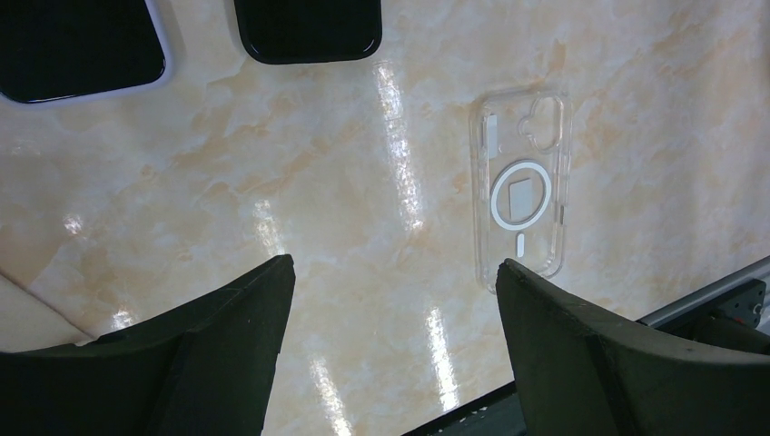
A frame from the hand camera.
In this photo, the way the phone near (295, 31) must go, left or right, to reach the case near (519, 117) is right.
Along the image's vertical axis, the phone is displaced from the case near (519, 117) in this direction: up.
